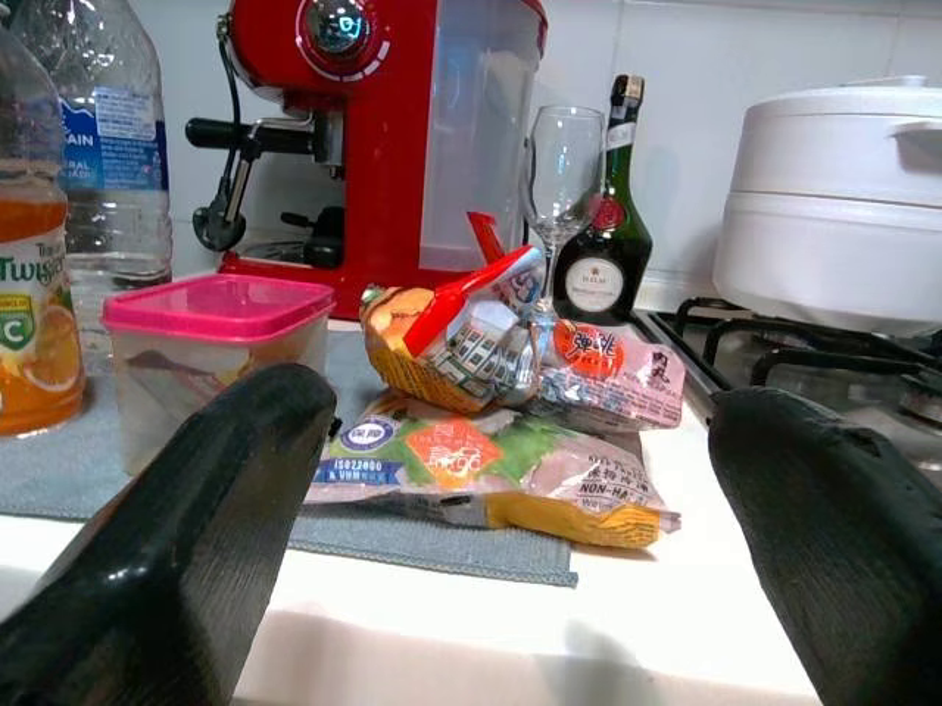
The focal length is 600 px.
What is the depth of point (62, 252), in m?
0.254
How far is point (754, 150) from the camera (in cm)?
49.4
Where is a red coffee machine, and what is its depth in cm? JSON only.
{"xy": [404, 96], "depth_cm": 47.0}
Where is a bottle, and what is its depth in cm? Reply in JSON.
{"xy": [599, 271], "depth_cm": 58.5}
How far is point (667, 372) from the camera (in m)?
0.248
